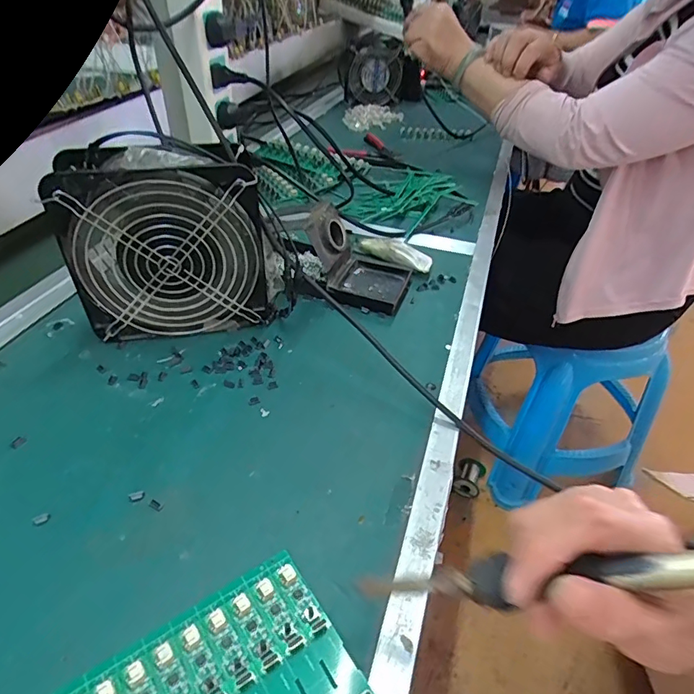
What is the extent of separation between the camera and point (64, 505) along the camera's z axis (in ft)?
1.005

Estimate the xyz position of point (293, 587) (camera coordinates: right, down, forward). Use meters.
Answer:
(-0.030, 0.135, 0.270)

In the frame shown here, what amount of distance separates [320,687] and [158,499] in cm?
14.8

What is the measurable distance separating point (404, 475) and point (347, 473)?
1.54 inches

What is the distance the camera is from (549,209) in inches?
35.85

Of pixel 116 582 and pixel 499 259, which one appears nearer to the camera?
pixel 116 582

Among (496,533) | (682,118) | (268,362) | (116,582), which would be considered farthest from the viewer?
(496,533)

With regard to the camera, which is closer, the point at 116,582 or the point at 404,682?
the point at 404,682

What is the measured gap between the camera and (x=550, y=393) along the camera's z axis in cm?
102.2

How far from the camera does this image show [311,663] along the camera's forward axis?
0.242m

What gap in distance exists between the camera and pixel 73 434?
350 mm

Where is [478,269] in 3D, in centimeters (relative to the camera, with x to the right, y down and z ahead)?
(14.5, -8.6, 53.5)

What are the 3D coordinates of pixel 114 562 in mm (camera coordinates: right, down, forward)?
(-135, 126, 281)

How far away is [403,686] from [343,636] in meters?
0.036

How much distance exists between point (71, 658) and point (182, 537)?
0.076m

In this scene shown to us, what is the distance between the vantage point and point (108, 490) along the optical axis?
31.5 cm

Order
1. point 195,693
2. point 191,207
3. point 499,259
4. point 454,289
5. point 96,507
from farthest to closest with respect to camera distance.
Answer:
point 499,259
point 454,289
point 191,207
point 96,507
point 195,693

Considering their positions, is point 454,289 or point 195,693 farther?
point 454,289

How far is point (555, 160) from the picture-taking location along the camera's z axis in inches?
27.98

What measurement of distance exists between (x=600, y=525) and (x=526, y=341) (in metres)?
0.817

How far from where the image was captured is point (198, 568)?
0.280m

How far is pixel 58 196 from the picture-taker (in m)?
0.339

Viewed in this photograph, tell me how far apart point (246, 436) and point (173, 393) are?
7.7 centimetres
